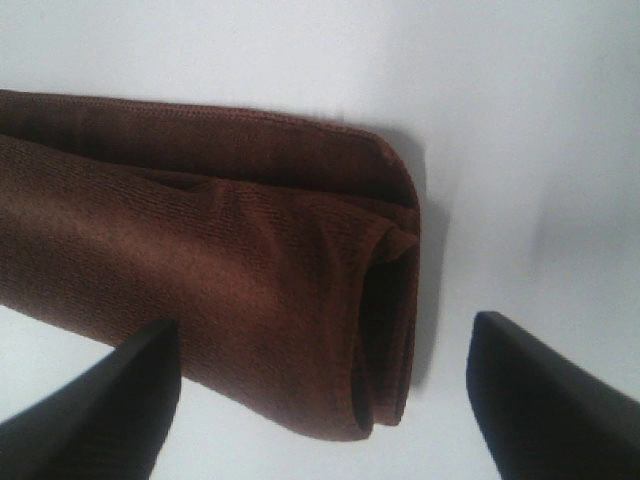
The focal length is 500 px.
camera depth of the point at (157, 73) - 8.4 inches
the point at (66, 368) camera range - 10.1 inches
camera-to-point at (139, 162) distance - 8.3 inches
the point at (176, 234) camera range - 6.9 inches
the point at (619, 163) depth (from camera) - 6.0 inches
